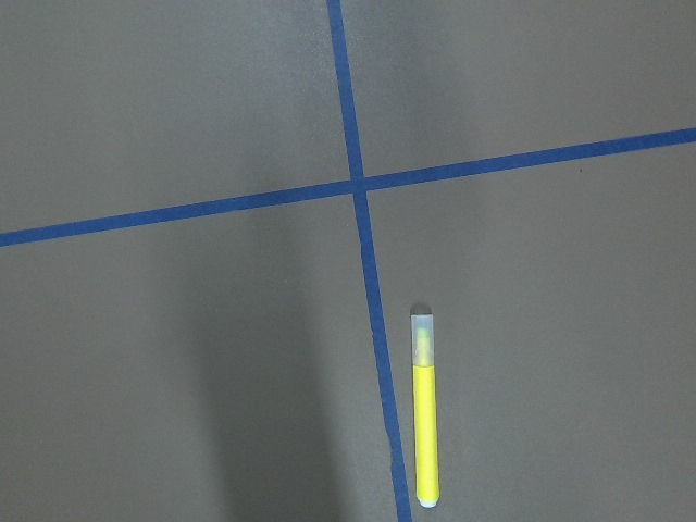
Prompt: How far back from the lens is the point at (479, 452) (mm)? Format: JSON
Response: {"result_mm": 363}

Prompt: Guess how far the point at (572, 271) is from the lens. Measure in mm. Format: JSON
Response: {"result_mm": 361}

Prompt: Need depth of the point at (531, 199) from the camera. Measure in mm. Format: JSON
Response: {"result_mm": 363}

